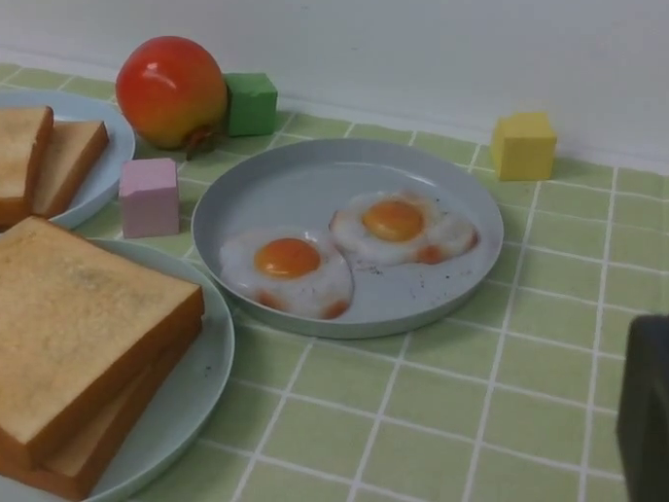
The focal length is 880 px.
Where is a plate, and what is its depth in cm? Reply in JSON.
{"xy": [292, 184], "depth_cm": 59.5}
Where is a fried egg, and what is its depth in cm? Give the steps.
Pixel: (283, 265)
Edges: (220, 260), (353, 280)
Size in pixels = √((353 − 220)² + (280 − 260)²) = 134 px
True size ≈ 8.0 cm
Depth = focal length × true size ÷ size in pixels = 880 × 8.0 ÷ 134 = 52.5 cm
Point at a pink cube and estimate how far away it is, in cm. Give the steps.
Pixel: (149, 174)
Edges: (146, 159), (152, 235)
Size in pixels = √((152 − 146)² + (235 − 159)²) = 76 px
True size ≈ 4.8 cm
Depth = focal length × true size ÷ size in pixels = 880 × 4.8 ÷ 76 = 55.6 cm
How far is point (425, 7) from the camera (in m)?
0.628
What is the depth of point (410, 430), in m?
0.423
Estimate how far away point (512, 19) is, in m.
0.612
